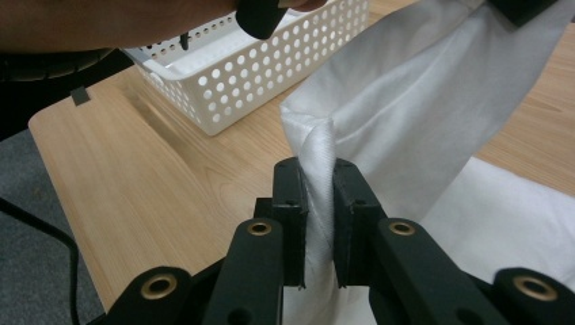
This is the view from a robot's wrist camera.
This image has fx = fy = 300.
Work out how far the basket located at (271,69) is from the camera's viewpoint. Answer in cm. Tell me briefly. The z-distance from the camera to the basket located at (271,69) is 32.5 cm.
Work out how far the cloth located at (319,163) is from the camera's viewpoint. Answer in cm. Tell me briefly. The z-distance from the camera to the cloth located at (319,163) is 9.3 cm.
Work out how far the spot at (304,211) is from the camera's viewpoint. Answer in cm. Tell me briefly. The z-distance from the camera to the spot at (304,211) is 7.9 cm.
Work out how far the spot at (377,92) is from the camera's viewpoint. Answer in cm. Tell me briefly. The z-distance from the camera to the spot at (377,92) is 11.4 cm.
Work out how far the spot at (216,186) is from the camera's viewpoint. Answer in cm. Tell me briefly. The z-distance from the camera to the spot at (216,186) is 27.9 cm.
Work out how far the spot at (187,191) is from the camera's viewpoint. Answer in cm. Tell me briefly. The z-distance from the camera to the spot at (187,191) is 27.9 cm.
